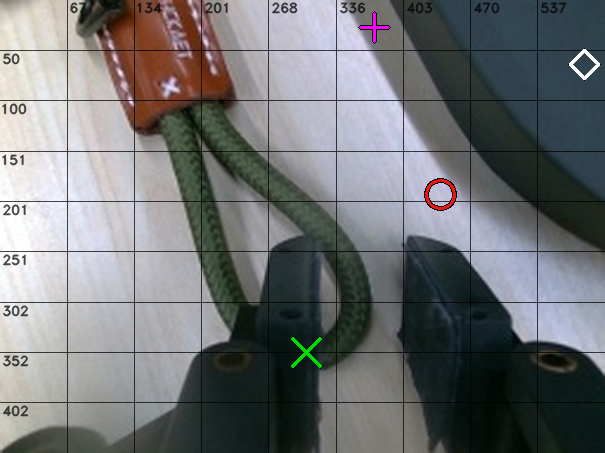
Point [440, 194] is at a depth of 11.5 cm.
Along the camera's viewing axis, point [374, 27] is 11.9 cm out.
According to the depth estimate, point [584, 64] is 11.0 cm from the camera.
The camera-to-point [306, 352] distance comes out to 7.1 cm.
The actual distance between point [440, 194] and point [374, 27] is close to 4.2 cm.
